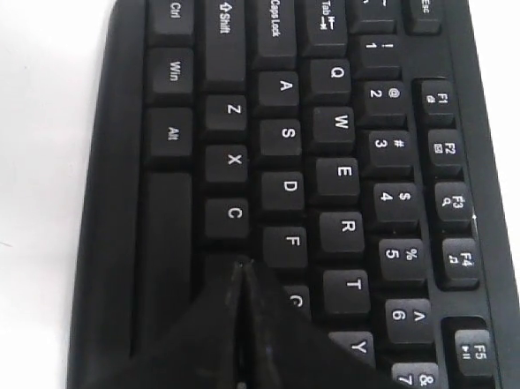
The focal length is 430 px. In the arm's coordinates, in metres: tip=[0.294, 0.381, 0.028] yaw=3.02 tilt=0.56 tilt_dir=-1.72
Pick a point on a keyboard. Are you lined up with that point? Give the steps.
Keyboard: pixel (290, 142)
Where the gripper would land: (238, 311)
Gap right in the image ≈ 0.018 m
Gap up in the image ≈ 0.059 m
Image right, in the arm's axes = (cos(yaw), sin(yaw)) = (cos(3.02), sin(3.02)) = (-0.993, 0.121)
Image up, in the arm's axes = (-sin(yaw), cos(yaw)) = (-0.121, -0.993)
Move = gap right × image right + gap up × image up = 0.018 × (-0.993, 0.121) + 0.059 × (-0.121, -0.993) = (-0.025, -0.056) m
Target = tip + move = (0.294, 0.381) + (-0.025, -0.056) = (0.269, 0.325) m
Distance to move = √((-0.025)² + (-0.056)²) = 0.061 m
Lined up (within 0.02 m)? 0.061 ≥ 0.02, so no
